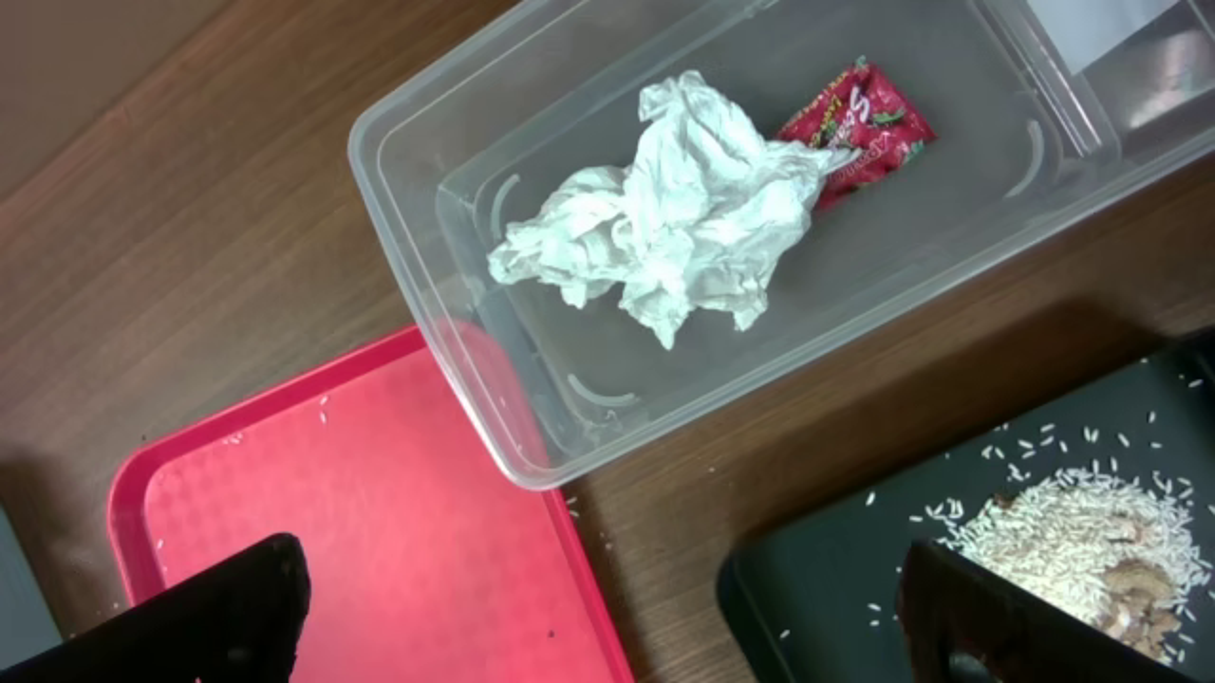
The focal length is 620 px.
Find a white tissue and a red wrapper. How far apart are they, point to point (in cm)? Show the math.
White tissue: pixel (676, 226), depth ≈ 30.5 cm
Red wrapper: pixel (859, 116), depth ≈ 30.8 cm
Offset in the image plane ≈ 10.8 cm
Depth offset = 30.8 - 30.5 = 0.3 cm
Distance = √(offset in the image plane² + depth offset²) = √(10.8² + 0.3²) = 10.8 cm
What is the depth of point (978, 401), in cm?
31.4
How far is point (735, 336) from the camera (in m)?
0.334
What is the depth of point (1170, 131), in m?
0.263
